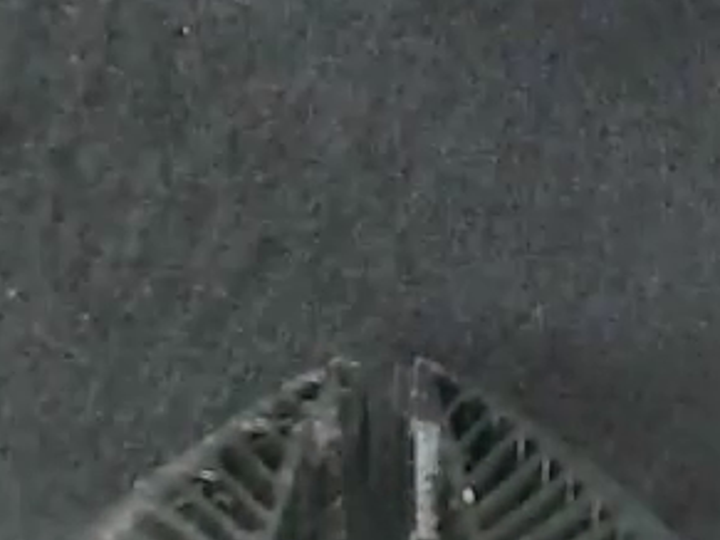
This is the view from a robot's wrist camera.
Input: What's the distance between the spot at (451, 137) and the spot at (201, 496)?
A: 3.0 inches
B: 5.1 inches
Output: A
Input: Checking: how far is the spot at (651, 201) from my camera right now?
A: 6.7 inches
B: 10.0 inches
C: 4.5 inches
D: 14.8 inches
Output: A
Input: How far from the camera would you say the spot at (112, 90) is?
A: 3.3 inches
B: 27.6 inches
C: 13.7 inches
D: 6.8 inches
Output: D
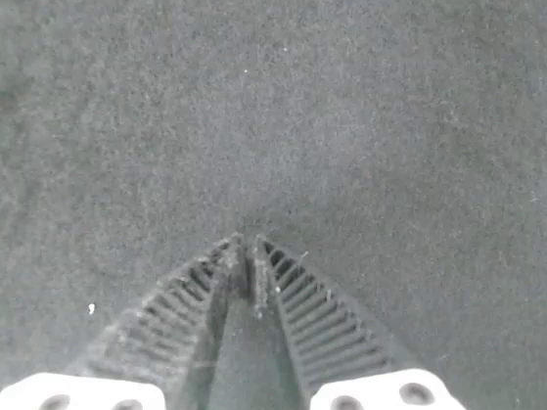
Input: What's the distance between the spot at (54, 401) and the spot at (157, 14)?
A: 8.3 inches
B: 4.7 inches
C: 2.7 inches
Output: B
Input: Checking: how far is the spot at (54, 401) from my camera right now?
A: 3.1 inches
B: 4.7 inches
C: 2.0 inches
D: 7.1 inches
Output: A
Input: How far from the camera would you say the spot at (541, 9) is?
A: 9.6 inches
B: 2.7 inches
C: 4.1 inches
D: 6.3 inches
Output: D
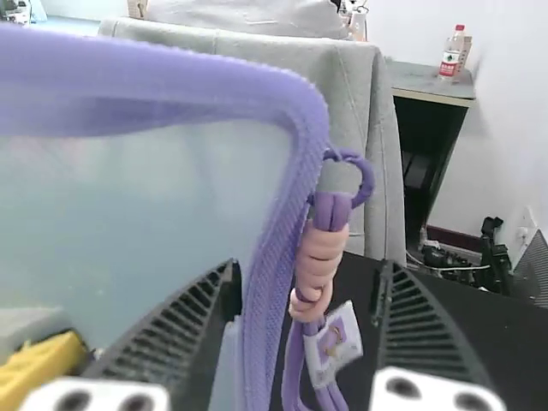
Input: What's the distance between the spot at (517, 351) and the spot at (127, 352)?
A: 12.5 inches
B: 17.7 inches
Output: B
Input: Checking: how far is the spot at (517, 351) from my camera right now?
A: 8.6 inches
B: 16.2 inches
C: 30.7 inches
Output: B
Input: How far from the camera would you say the spot at (474, 164) is?
A: 138.6 inches
B: 294.6 inches
C: 626.2 inches
D: 65.2 inches
Output: D
